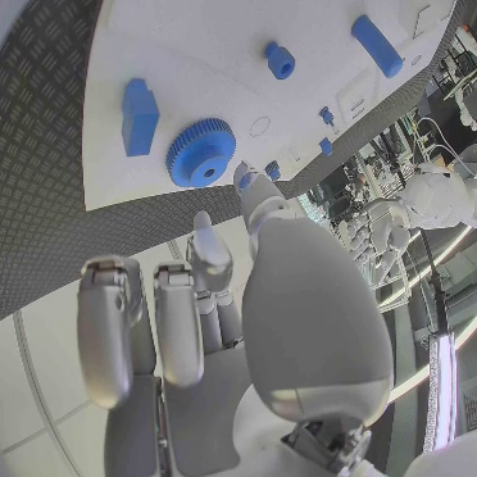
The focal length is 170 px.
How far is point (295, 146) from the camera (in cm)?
24.8
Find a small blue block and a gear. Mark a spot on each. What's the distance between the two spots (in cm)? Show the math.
Small blue block: at (140, 116), depth ~ 5.5 cm
Gear: at (201, 153), depth ~ 11.6 cm
Difference across the image ~ 1.5 cm
Depth difference = 11.6 - 5.5 = 6.1 cm
Total distance = sqrt(difference across the image**2 + depth difference**2) = sqrt(1.5**2 + 6.1**2) = 6.3 cm
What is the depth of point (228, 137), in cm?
12.7
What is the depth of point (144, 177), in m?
0.122
